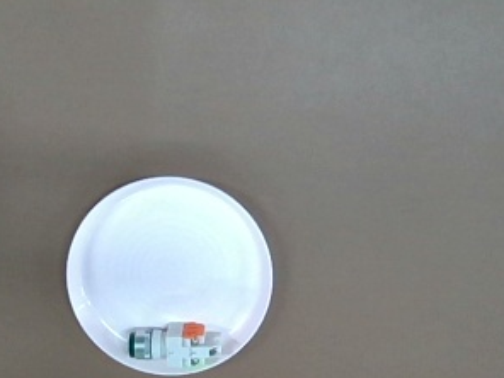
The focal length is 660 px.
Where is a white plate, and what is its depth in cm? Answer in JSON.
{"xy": [167, 251], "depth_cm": 59.7}
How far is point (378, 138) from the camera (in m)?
0.581
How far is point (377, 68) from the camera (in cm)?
57.0
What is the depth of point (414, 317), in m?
0.612
